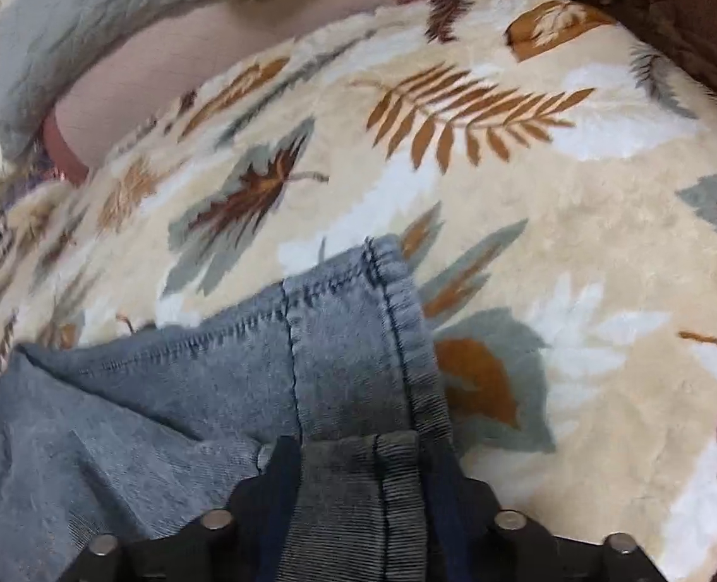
Of the pair the blanket at (573, 214) and pixel (72, 236), the one farther out is pixel (72, 236).
The distance from the camera to the pants at (339, 353) exceeds that to pixel (542, 492) by 40 millimetres.
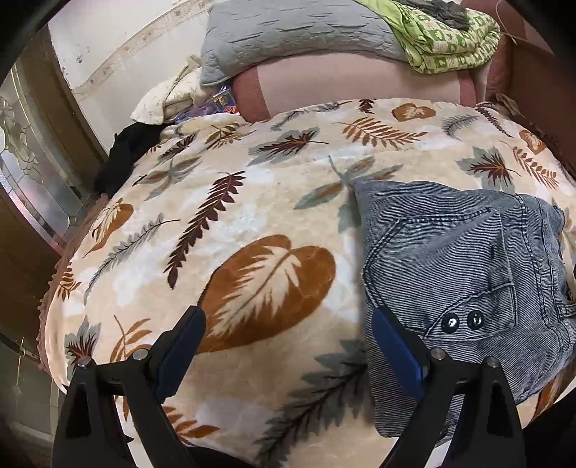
Of the pair the black cloth at (126, 155) and pixel (442, 339), the one farther out is the black cloth at (126, 155).
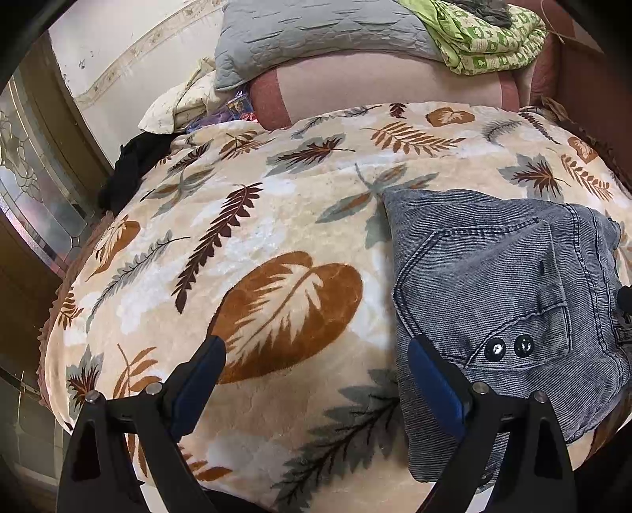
Of the pair pixel (309, 150) and the plush cream blanket at (276, 220), the one farther out is pixel (309, 150).
